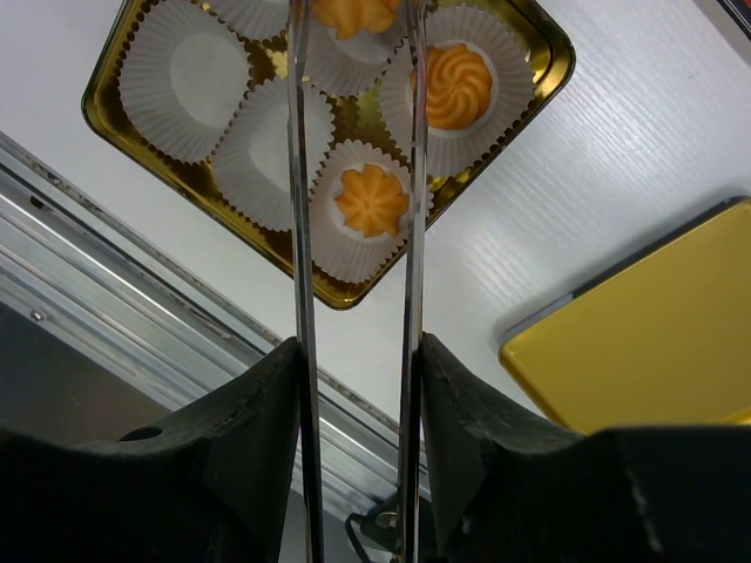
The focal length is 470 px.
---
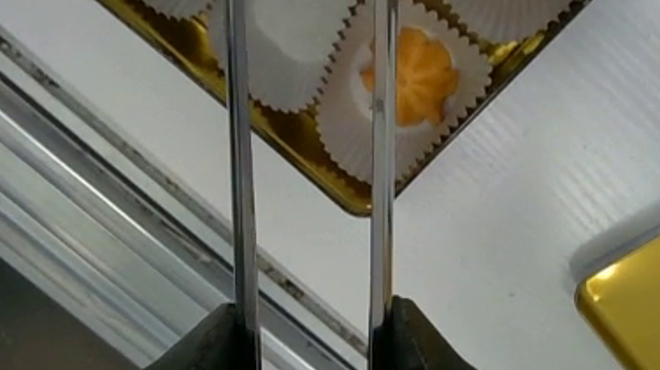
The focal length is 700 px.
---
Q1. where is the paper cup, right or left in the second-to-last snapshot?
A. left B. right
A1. A.

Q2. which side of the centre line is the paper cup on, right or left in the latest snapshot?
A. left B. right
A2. B.

